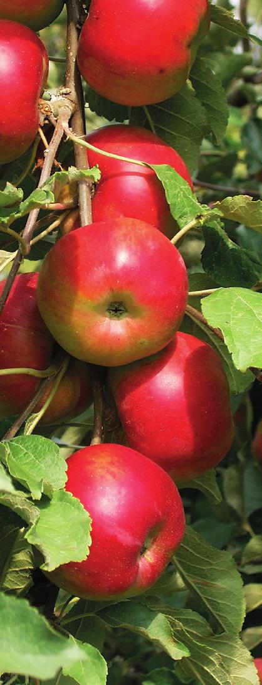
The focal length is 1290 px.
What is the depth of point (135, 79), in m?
0.669
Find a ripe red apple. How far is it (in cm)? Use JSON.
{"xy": [121, 522], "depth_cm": 58.3}
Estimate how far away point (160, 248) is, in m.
0.614
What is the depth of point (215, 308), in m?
0.626
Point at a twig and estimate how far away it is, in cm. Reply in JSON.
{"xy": [97, 406], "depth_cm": 65.5}
